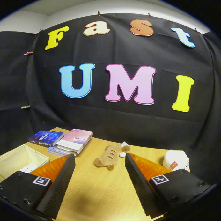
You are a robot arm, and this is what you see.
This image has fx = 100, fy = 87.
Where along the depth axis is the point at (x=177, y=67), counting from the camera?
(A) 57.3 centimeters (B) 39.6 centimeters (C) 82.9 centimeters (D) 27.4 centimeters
(A) 57.3 centimeters
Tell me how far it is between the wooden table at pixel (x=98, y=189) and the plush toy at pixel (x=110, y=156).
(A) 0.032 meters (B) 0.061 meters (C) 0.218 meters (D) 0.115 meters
(C) 0.218 meters
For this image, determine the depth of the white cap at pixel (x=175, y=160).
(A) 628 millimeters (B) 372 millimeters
(B) 372 millimeters
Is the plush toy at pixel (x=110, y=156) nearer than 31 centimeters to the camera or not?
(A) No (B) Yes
(A) No
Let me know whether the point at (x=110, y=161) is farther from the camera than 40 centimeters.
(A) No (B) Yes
(B) Yes
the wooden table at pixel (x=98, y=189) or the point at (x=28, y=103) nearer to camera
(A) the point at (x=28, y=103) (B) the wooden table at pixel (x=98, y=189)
(B) the wooden table at pixel (x=98, y=189)
